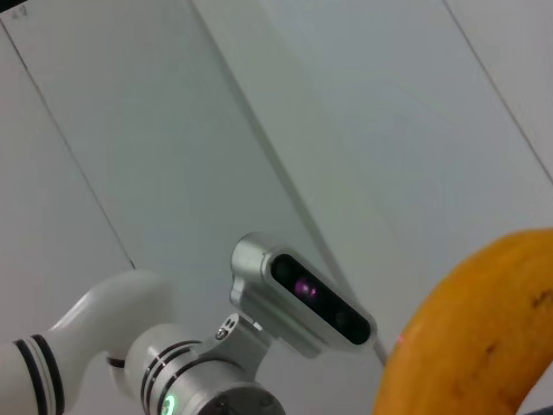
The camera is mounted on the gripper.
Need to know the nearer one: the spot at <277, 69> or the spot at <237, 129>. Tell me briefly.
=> Looks like the spot at <277, 69>.
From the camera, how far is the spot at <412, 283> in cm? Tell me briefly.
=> Maybe 104 cm.
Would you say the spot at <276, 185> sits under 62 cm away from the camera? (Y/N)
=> N
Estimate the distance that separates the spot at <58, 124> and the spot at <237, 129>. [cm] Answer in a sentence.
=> It comes to 39 cm.
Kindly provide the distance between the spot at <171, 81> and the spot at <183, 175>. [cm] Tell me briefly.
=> Straight line: 21 cm.
